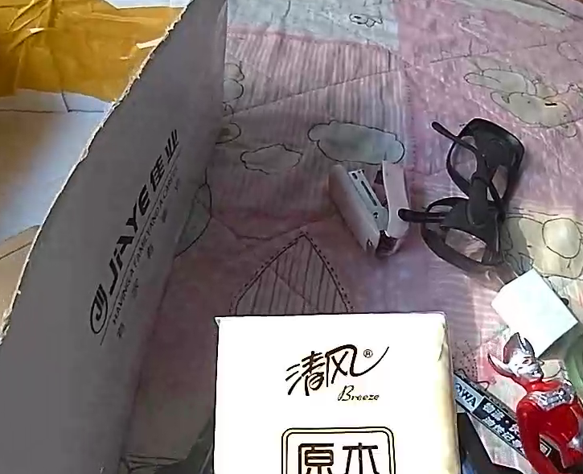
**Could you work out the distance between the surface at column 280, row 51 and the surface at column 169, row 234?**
23.8 cm

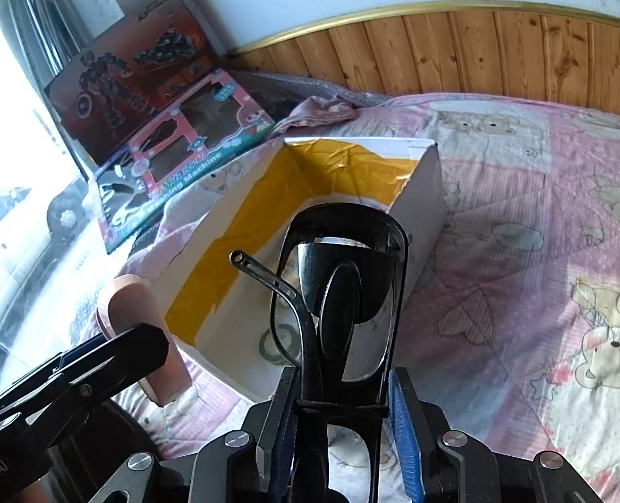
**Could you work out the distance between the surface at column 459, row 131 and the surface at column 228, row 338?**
52.0 cm

